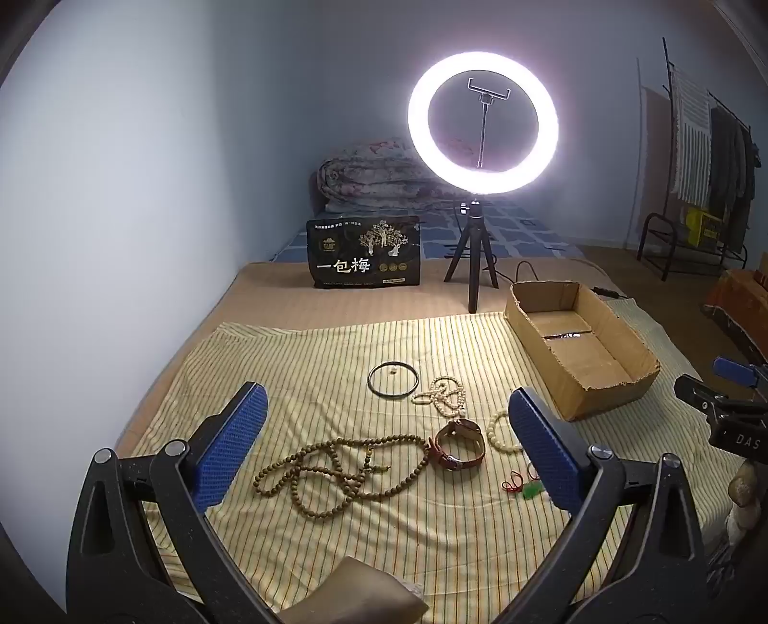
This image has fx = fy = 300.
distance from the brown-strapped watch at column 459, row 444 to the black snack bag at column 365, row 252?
About 42.4 centimetres apart.
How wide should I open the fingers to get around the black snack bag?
Probably around 15.1 centimetres.
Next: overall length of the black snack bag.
Estimated 23.7 centimetres.
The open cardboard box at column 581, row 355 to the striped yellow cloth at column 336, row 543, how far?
Around 43.1 centimetres, point to point.
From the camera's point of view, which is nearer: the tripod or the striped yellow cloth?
I'd say the striped yellow cloth.
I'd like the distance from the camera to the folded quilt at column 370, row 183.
It's about 122.4 centimetres away.
